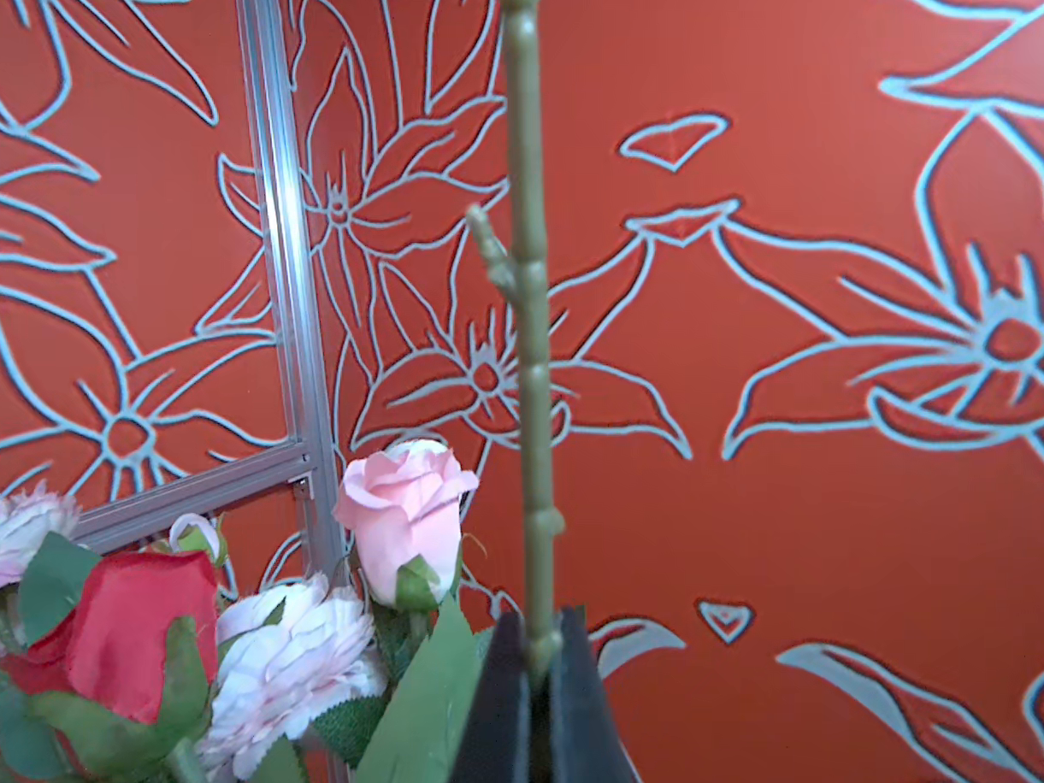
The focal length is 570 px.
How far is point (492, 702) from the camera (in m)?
0.072
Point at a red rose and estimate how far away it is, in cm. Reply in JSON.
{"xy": [102, 657], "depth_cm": 17.6}
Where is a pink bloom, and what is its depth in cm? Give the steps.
Pixel: (409, 483)
Edges: (337, 505), (461, 535)
Span in pixels = √((461 − 337)² + (535 − 505)²) = 128 px
Physical span ≈ 5.2 cm
Depth = focal length × physical span ÷ span in pixels = 570 × 5.2 ÷ 128 = 23.2 cm
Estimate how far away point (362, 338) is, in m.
0.633
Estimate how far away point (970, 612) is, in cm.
39.5
